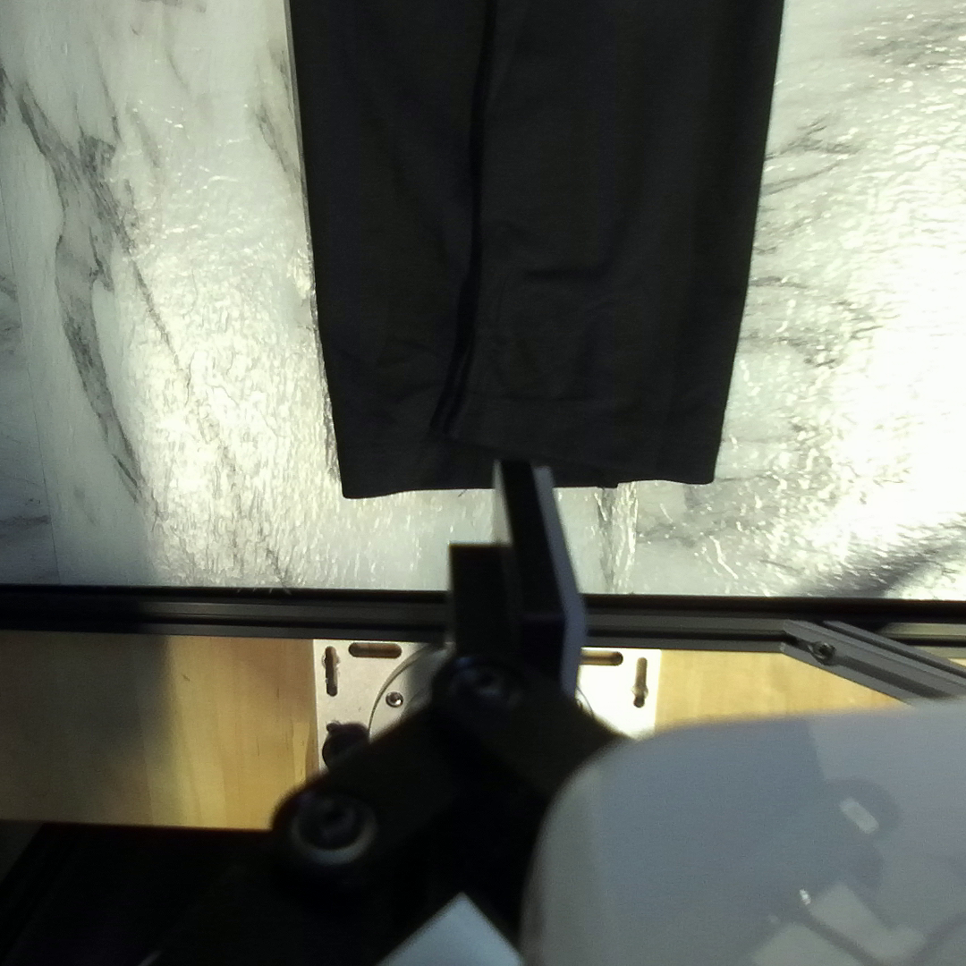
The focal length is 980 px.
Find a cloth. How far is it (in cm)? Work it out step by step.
Pixel: (538, 129)
Edges: (312, 248), (749, 248)
Apparent size = 749 - 312 = 437 px
True size ≈ 19.9 cm
Distance = focal length × true size / apparent size = 980 × 19.9 / 437 = 44.6 cm
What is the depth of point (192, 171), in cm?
45.7
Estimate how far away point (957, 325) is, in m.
0.451
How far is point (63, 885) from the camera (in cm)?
88.4
